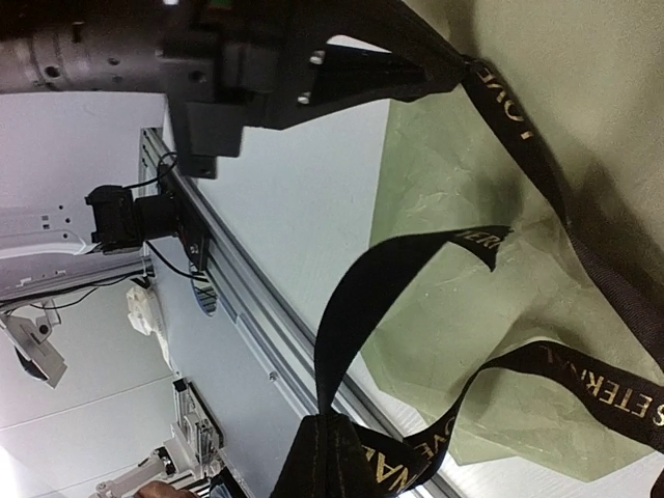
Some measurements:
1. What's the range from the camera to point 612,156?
9.0 cm
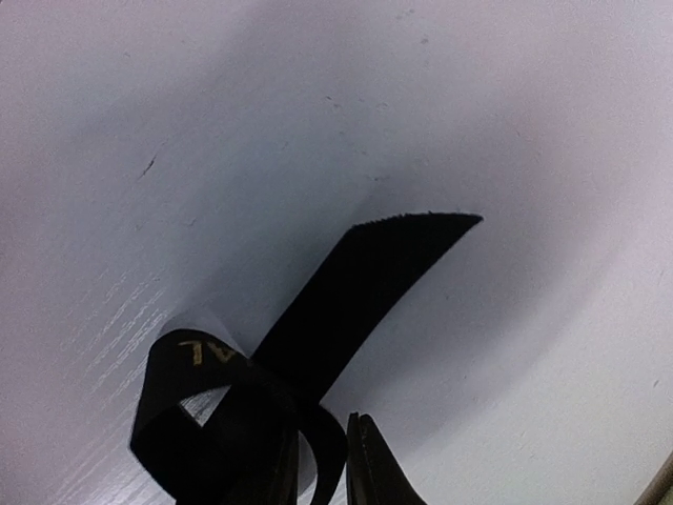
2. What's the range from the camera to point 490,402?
11.4 cm
